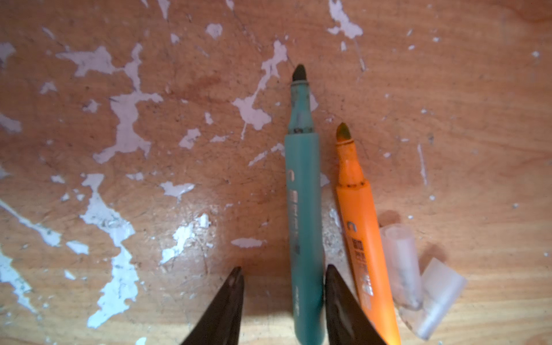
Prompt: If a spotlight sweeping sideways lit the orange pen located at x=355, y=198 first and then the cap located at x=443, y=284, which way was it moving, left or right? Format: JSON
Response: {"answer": "right"}

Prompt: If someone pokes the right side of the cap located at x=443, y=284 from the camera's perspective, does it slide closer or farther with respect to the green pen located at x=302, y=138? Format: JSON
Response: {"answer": "closer"}

